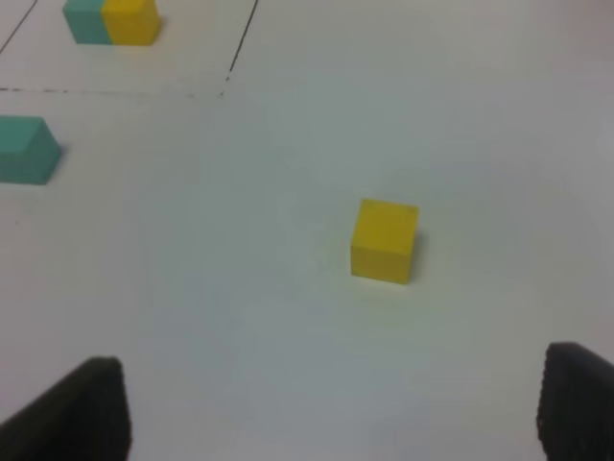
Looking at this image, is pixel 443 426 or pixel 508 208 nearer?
pixel 443 426

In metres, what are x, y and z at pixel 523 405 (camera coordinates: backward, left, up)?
(-0.352, -0.128, -0.104)

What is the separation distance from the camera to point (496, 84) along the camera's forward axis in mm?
536

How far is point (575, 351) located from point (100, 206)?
1.374ft

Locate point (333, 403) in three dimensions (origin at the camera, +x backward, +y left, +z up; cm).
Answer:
(-35.7, -1.5, -10.5)

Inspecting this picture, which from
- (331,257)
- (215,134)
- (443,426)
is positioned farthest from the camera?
(215,134)

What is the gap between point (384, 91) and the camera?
537 millimetres

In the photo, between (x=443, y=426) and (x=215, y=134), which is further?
(x=215, y=134)

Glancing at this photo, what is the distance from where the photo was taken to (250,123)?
1.702 ft

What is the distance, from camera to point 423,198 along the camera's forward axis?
17.95 inches

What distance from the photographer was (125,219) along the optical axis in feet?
1.497

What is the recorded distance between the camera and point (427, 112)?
51.7cm

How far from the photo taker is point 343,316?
0.394m

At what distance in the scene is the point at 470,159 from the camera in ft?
1.572

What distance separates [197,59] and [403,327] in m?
0.348

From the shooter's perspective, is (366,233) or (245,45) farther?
(245,45)

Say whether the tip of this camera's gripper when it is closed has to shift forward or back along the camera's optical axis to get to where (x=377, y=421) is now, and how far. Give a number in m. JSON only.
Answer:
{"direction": "forward", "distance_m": 0.230}

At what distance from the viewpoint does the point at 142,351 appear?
385 millimetres

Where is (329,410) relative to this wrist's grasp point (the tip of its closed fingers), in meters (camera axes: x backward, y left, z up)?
(-0.235, -0.010, -0.078)

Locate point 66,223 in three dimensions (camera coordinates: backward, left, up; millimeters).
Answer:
(-457, 188, 6)

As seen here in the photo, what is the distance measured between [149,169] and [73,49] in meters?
0.202

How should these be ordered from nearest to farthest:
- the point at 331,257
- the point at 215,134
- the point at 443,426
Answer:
the point at 443,426 → the point at 331,257 → the point at 215,134

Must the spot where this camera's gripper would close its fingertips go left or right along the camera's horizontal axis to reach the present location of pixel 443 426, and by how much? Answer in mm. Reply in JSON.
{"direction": "right", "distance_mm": 77}

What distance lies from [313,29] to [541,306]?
36.5 centimetres

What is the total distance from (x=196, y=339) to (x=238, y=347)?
0.096 ft

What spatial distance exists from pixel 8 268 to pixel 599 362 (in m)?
0.425

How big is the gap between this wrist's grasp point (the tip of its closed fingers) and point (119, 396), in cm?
4.0
